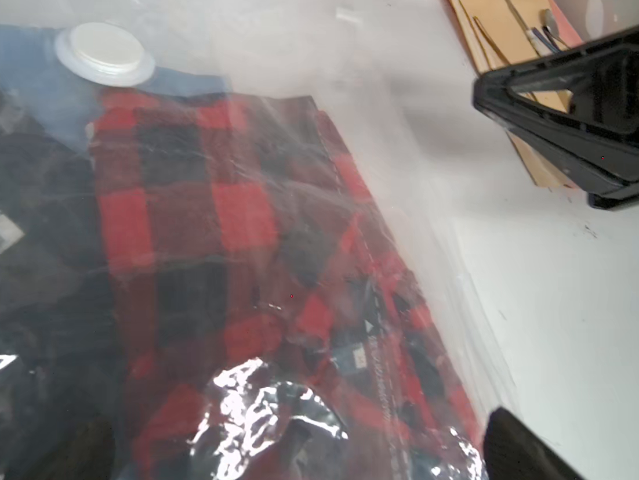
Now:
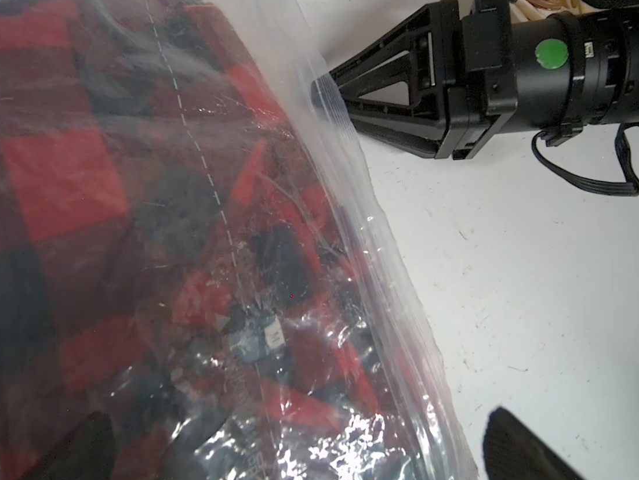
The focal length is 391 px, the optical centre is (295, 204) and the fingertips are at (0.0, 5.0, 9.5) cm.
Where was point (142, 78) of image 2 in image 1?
[284, 156]
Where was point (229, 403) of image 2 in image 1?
[331, 400]
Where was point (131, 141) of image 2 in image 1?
[278, 197]
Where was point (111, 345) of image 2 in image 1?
[257, 335]
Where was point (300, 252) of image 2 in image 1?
[381, 295]
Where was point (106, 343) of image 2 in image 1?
[254, 333]
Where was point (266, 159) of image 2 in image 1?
[360, 223]
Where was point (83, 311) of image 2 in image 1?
[244, 307]
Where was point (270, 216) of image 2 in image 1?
[363, 263]
